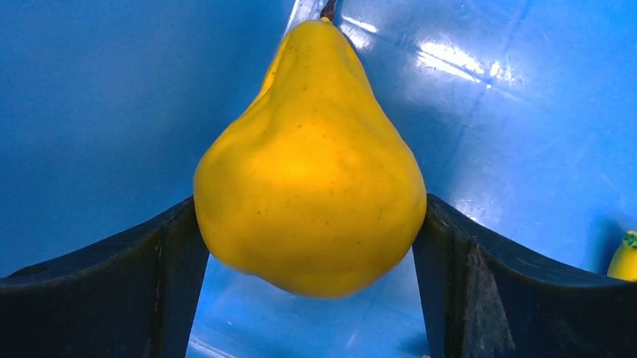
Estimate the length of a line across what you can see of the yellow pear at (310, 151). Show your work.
Physical size ≈ 6.1 cm
Edges: (193, 197), (389, 121)
Size in pixels = √((389 - 193)² + (197 - 121)²) = 210 px
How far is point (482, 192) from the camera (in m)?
0.163
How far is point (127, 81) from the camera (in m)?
0.099
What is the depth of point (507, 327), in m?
0.071
